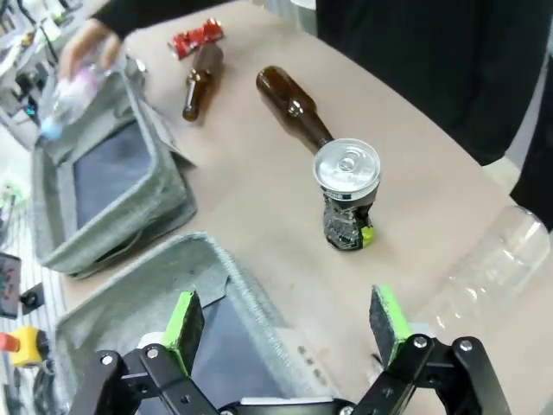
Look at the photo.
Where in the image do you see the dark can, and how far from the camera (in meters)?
(x=346, y=194), 0.238 m
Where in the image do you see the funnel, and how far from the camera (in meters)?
not in the image
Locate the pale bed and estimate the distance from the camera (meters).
not in the image
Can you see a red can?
yes
